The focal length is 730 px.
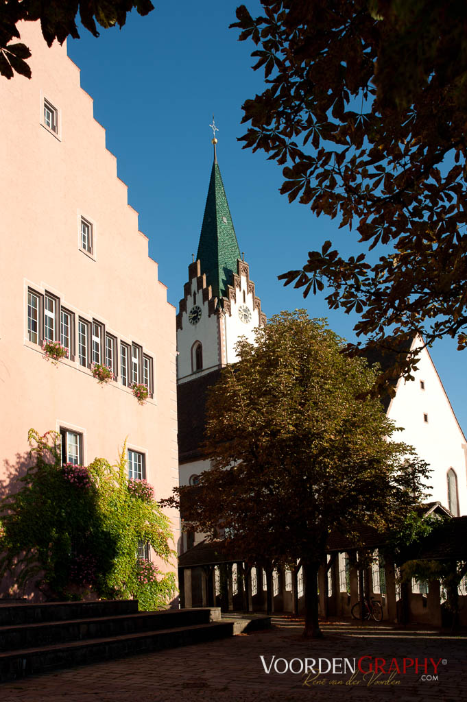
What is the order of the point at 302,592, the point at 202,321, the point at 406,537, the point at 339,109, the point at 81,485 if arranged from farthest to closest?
1. the point at 202,321
2. the point at 302,592
3. the point at 406,537
4. the point at 81,485
5. the point at 339,109

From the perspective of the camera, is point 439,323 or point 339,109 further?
point 439,323

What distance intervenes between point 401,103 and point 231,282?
73.1 metres

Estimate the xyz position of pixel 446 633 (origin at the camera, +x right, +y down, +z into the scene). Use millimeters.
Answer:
(5970, 7918, 20547)

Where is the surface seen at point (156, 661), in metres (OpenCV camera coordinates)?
(-1.23, 4.96, 11.72)

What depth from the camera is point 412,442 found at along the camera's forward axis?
38.0 m

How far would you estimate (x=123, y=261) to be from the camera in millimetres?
22641

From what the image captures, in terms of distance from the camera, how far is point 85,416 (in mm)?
19312

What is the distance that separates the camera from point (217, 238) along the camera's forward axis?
77.8 meters

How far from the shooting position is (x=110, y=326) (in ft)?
69.5

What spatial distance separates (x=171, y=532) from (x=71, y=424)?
541 cm

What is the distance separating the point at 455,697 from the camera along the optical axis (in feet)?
27.0

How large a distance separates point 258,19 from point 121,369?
16.8 meters

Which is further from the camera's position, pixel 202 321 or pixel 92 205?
pixel 202 321

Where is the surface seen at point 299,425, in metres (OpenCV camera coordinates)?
(1.71, 1.93, 19.02)

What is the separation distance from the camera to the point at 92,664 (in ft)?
36.8

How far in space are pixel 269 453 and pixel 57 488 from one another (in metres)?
5.37

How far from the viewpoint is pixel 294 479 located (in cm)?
1856

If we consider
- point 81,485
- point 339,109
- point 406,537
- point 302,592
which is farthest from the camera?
point 302,592

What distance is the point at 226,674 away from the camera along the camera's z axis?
10.4 m

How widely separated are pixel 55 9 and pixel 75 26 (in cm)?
16

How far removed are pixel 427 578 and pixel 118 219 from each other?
14.4 metres

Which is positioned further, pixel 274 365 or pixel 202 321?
pixel 202 321
